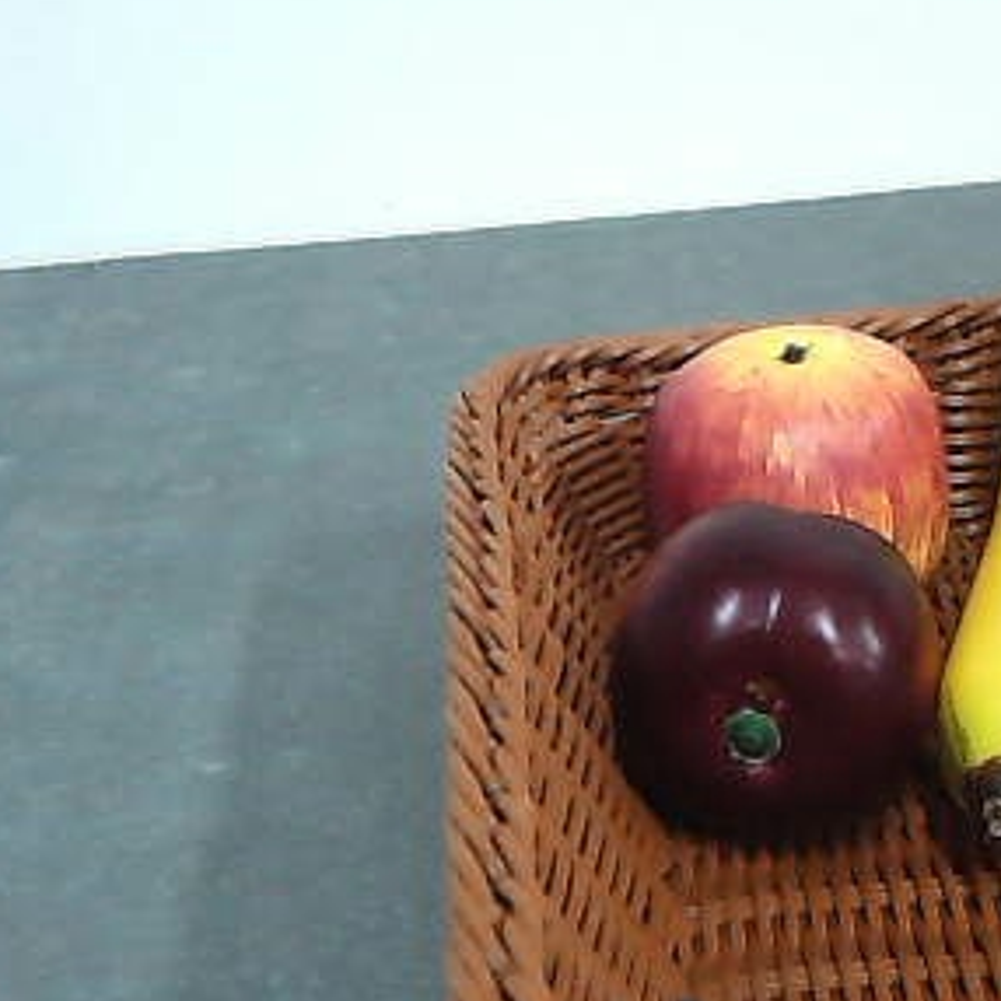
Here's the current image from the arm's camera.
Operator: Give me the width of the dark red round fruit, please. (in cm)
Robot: 6.1
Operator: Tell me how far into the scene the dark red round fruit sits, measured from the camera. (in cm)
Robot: 28.8
